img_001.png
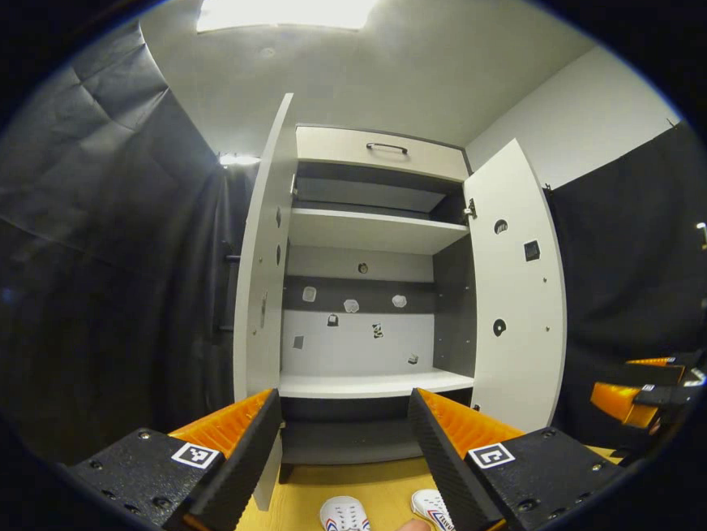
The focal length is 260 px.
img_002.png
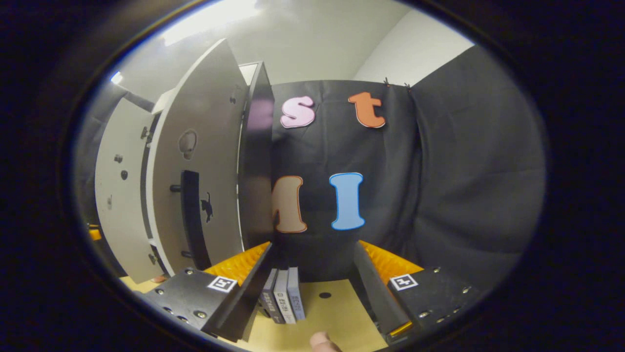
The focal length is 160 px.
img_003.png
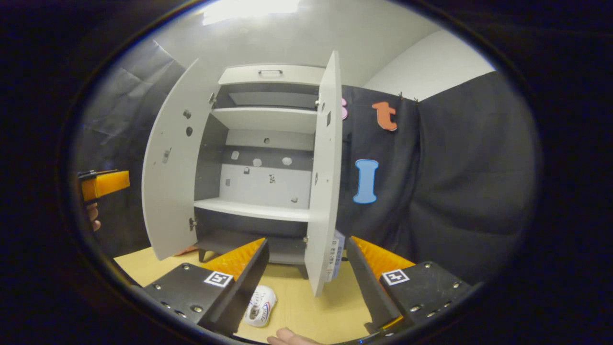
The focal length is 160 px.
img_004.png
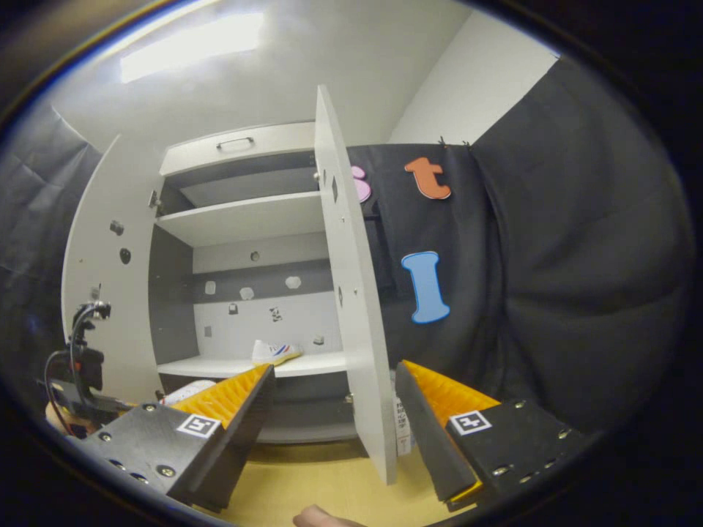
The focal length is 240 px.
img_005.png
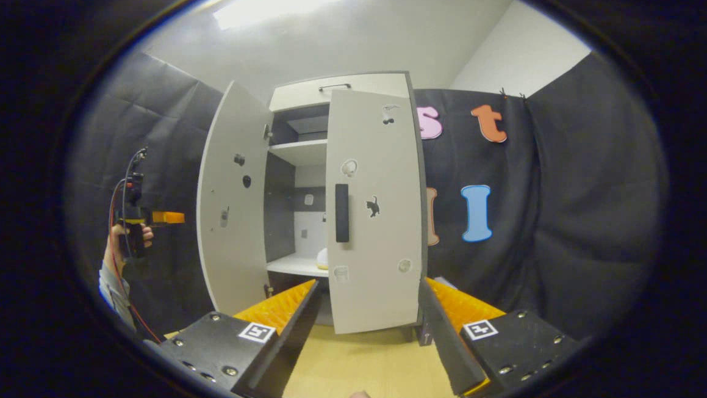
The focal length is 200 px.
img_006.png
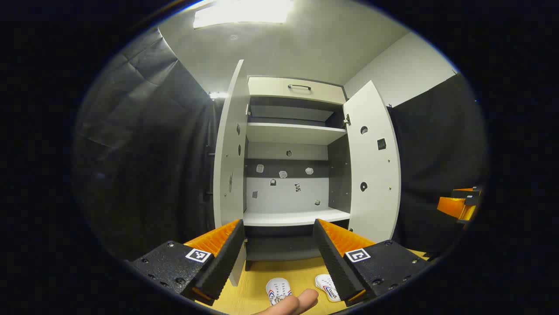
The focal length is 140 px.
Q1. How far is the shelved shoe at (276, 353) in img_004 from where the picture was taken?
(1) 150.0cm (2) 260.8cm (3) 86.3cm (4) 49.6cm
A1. 4

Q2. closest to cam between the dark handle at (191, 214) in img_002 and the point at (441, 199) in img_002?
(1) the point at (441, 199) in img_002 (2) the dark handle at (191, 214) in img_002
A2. 2

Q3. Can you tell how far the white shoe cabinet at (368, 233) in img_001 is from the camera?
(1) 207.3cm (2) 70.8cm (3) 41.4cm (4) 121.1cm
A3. 2

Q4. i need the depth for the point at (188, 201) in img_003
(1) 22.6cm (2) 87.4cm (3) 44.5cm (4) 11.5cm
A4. 3

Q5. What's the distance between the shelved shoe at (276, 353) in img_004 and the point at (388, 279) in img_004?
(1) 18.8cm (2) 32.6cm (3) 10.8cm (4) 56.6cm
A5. 4

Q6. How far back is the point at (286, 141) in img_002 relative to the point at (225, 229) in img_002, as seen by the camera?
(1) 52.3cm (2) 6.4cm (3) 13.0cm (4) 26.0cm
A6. 1

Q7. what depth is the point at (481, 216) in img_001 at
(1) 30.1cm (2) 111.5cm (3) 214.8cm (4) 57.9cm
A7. 4

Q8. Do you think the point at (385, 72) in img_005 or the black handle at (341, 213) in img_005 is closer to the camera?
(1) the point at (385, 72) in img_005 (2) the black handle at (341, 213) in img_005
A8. 2

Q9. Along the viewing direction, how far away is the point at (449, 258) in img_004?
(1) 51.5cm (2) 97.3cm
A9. 2

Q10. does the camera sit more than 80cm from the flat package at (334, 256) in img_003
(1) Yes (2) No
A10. 2

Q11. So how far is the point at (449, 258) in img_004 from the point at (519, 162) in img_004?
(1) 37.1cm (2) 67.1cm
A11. 2

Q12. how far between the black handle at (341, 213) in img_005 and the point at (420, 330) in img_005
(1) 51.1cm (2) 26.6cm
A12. 1

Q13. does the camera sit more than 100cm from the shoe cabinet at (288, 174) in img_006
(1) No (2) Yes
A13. 1

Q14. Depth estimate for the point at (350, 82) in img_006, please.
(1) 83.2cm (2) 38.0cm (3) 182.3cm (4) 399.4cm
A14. 3

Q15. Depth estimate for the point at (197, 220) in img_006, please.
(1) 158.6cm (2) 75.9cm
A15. 2

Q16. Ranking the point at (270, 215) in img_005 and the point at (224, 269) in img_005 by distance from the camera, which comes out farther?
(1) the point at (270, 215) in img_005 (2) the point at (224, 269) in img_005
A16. 1

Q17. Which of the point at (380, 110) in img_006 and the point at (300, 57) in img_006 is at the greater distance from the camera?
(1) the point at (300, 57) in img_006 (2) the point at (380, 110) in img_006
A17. 1

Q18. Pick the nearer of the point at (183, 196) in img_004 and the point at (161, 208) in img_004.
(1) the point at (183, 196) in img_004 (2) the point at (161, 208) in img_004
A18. 2

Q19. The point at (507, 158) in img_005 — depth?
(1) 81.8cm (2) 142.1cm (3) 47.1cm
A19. 1

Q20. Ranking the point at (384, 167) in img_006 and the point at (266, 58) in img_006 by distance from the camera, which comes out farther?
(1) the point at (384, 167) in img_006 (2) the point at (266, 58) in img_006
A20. 2

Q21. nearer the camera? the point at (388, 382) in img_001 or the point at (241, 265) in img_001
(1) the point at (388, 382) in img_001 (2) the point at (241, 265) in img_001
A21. 2

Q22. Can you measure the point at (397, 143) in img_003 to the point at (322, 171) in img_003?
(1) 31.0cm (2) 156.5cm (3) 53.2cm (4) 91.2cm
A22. 4

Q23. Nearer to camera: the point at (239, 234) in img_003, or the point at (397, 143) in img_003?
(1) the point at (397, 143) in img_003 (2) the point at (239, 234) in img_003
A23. 2

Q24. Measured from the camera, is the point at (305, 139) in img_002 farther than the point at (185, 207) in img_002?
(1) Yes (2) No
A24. 1

